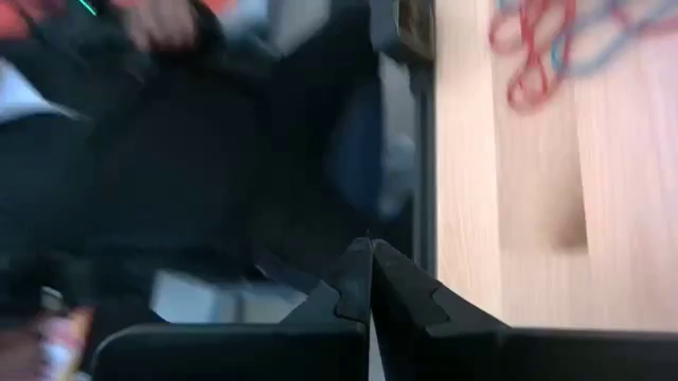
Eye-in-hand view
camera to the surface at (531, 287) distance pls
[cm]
19.8 cm.
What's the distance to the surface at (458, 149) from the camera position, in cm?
24.8 cm.
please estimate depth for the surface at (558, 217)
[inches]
7.7 in.
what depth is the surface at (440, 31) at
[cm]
27.8 cm.
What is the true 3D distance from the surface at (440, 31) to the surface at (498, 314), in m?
0.218 m.
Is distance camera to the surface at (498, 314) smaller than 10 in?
Yes.
